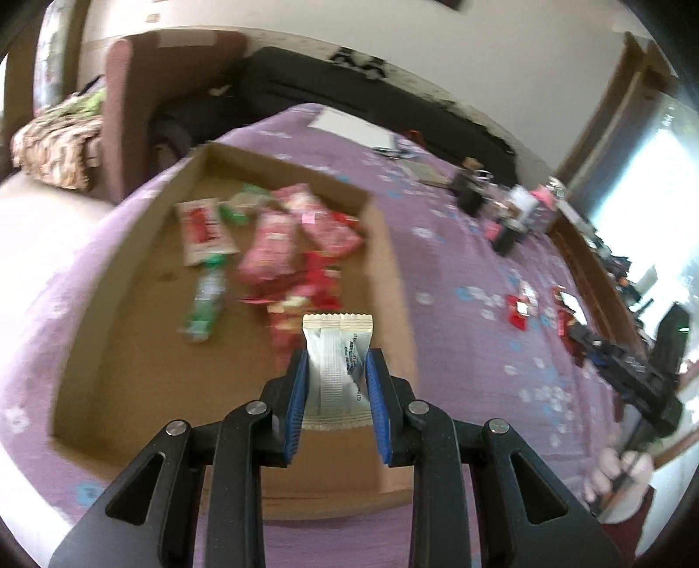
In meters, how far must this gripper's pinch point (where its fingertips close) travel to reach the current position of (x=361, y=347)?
0.016

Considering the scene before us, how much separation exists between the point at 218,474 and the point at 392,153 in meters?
0.601

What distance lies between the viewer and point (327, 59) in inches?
46.02

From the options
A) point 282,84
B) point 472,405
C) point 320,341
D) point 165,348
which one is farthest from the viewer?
point 282,84

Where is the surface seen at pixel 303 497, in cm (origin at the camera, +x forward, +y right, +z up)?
(12.1, -1.9, -12.2)

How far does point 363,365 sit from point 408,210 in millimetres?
315

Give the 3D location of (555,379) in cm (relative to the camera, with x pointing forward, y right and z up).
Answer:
(27.5, 31.3, -13.4)

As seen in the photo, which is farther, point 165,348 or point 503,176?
point 503,176

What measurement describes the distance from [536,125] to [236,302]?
2.065 meters

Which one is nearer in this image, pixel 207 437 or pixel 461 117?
pixel 207 437

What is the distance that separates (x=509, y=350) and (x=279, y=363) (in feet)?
0.891

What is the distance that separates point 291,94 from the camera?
1180 millimetres

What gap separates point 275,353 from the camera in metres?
0.170

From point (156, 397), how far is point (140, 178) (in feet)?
4.625

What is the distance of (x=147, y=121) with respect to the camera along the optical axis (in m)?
0.828

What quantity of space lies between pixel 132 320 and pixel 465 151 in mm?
1672

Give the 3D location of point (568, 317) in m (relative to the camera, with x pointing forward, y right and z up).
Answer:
(0.398, 0.473, -0.063)

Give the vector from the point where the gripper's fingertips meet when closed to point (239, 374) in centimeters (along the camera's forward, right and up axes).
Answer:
(2.2, -5.9, -1.9)

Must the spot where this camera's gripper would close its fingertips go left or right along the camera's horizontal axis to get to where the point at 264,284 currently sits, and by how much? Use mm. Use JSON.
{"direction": "left", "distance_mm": 46}

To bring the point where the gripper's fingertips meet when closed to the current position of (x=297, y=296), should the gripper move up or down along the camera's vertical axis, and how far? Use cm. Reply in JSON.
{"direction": "up", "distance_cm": 2.8}

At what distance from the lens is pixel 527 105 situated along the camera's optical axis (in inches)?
44.24

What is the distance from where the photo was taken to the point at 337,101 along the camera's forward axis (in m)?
1.208

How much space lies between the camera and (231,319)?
0.171m

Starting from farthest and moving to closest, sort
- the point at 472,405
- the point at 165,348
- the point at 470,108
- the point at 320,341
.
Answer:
the point at 470,108 > the point at 472,405 > the point at 165,348 > the point at 320,341

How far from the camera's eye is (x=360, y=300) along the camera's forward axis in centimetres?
23.2

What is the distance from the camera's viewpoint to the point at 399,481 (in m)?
0.130

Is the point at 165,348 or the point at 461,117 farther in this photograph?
the point at 461,117
